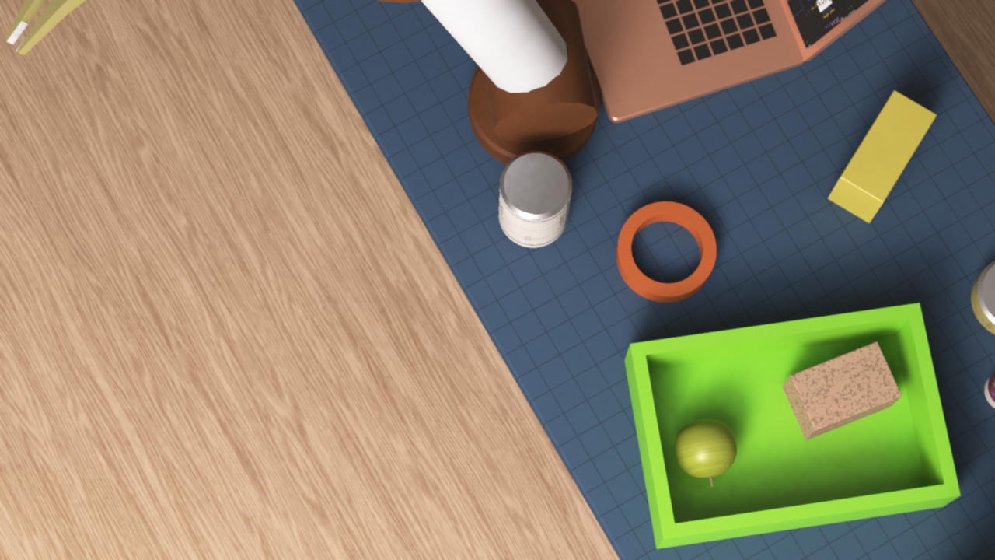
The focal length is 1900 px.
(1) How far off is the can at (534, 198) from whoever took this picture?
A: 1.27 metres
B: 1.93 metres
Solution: B
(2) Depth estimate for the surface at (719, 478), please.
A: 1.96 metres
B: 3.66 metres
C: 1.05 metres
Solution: A
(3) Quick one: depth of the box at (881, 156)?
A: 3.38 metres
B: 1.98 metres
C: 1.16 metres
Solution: B
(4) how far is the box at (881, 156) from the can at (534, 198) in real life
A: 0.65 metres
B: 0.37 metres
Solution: B
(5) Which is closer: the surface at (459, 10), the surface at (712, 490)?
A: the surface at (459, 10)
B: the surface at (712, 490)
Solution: A
